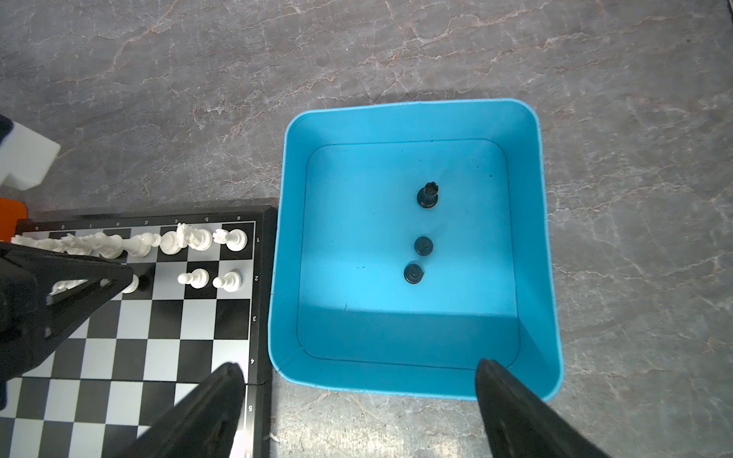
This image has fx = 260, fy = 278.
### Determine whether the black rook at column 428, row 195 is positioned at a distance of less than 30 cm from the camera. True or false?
True.

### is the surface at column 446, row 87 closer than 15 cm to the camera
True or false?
False.

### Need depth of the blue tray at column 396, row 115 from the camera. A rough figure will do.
20 cm.

